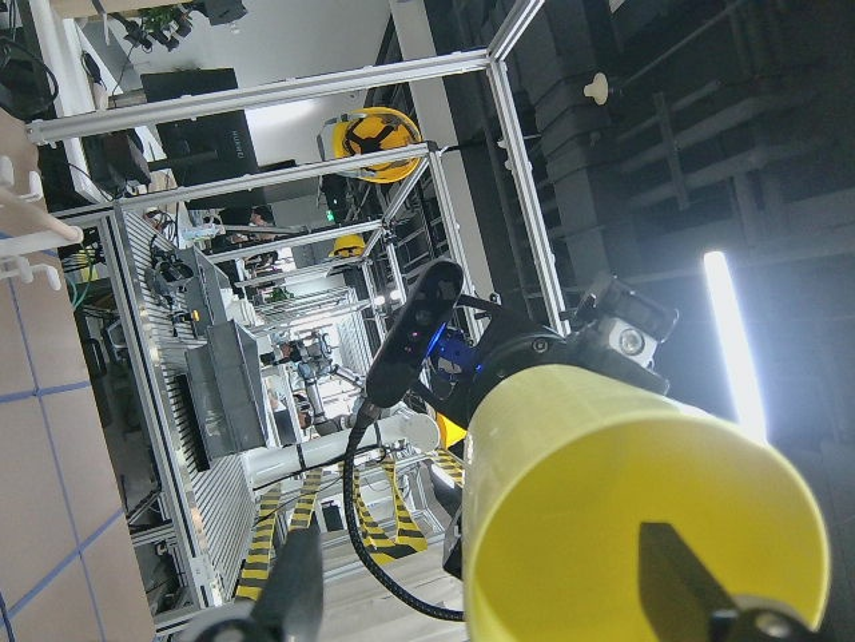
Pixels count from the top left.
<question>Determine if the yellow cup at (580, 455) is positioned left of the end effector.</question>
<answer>no</answer>
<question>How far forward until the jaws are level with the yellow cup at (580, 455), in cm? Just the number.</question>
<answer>4</answer>
